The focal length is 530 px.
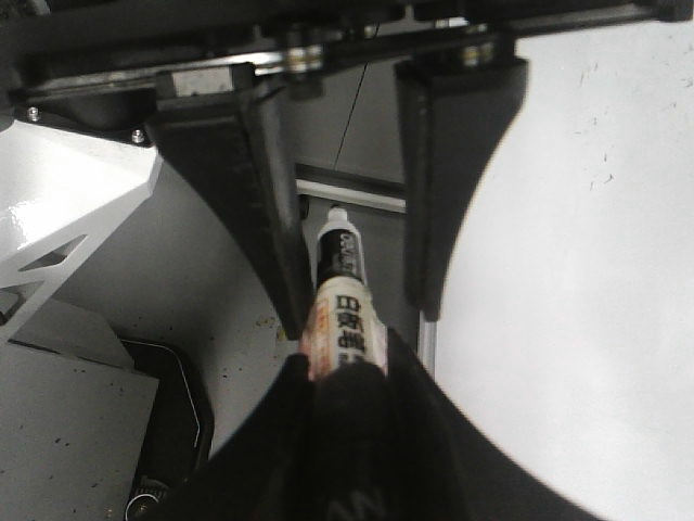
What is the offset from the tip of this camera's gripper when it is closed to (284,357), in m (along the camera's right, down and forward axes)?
(-0.121, 0.189, 0.960)

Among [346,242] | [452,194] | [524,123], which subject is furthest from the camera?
[524,123]

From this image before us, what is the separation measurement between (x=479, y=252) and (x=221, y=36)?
14.55 inches

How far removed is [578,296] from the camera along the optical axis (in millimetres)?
369

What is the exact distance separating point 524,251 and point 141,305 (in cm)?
85.5

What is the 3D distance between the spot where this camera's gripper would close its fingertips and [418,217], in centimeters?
4.7

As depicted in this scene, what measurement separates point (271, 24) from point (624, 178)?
1.117 feet

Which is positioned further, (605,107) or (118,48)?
(605,107)

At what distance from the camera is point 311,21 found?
0.361 feet

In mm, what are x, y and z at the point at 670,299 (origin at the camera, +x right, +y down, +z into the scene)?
(198, 31, 326)

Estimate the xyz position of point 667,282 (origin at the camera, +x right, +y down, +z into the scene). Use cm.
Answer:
(19.8, 2.1, 33.0)

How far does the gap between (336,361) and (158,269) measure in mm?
1070

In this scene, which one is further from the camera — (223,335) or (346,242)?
(223,335)

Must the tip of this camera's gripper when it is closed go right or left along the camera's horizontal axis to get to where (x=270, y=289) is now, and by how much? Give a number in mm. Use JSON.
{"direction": "left", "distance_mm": 23}

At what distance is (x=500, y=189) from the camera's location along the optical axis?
0.46 meters

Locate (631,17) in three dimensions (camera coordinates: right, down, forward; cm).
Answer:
(6.1, -4.9, 11.4)

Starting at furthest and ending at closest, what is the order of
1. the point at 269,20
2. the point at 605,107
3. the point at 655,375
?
the point at 605,107 > the point at 655,375 > the point at 269,20

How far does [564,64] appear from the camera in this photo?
0.46 metres

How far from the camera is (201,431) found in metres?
0.88

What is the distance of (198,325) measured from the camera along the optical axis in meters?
1.07

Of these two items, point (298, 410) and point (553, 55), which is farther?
point (553, 55)

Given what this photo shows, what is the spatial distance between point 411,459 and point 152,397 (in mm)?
809

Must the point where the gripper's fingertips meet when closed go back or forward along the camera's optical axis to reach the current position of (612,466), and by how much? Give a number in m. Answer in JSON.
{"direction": "forward", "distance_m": 0.198}

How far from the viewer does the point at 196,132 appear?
117mm

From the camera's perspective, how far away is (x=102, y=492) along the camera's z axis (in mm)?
685

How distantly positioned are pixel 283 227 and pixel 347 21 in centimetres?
5.1

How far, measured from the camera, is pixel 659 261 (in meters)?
0.34
